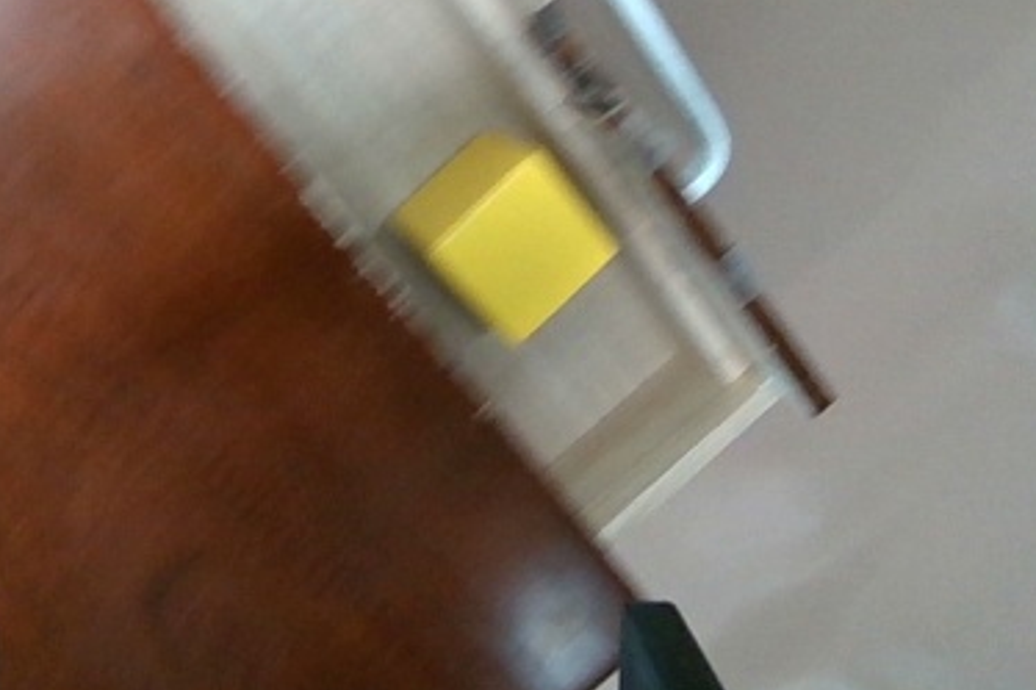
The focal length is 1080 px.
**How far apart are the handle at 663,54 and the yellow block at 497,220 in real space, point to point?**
roughly 9.4 centimetres

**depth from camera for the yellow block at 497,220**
roughly 35.5 centimetres

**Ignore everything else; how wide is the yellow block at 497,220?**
roughly 6.2 centimetres

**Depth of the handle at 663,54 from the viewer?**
roughly 38.7 centimetres

